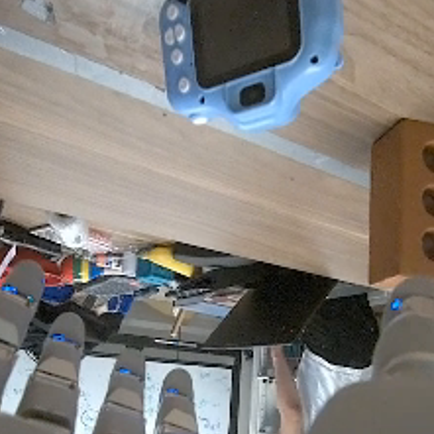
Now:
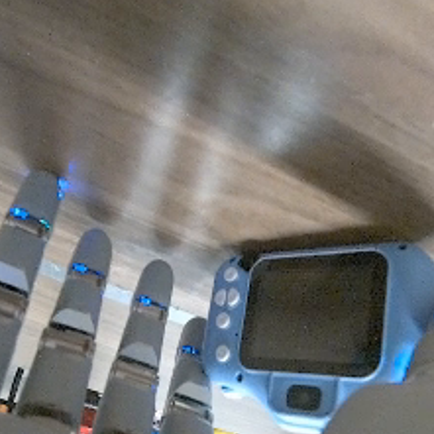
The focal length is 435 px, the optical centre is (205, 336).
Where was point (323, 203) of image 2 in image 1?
out of view
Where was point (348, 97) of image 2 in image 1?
out of view
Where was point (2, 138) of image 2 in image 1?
out of view
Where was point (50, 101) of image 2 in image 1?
out of view
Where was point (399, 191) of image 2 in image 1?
out of view
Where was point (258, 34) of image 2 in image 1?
out of view
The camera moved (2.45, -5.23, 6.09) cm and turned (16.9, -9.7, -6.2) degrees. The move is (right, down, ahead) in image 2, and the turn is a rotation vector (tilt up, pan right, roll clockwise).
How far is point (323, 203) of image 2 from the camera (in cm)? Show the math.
Match in image 1: out of view, so can't triangulate
Depth: about 14.3 cm
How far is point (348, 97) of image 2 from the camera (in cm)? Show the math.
Match in image 1: out of view, so can't triangulate
Depth: about 10.8 cm
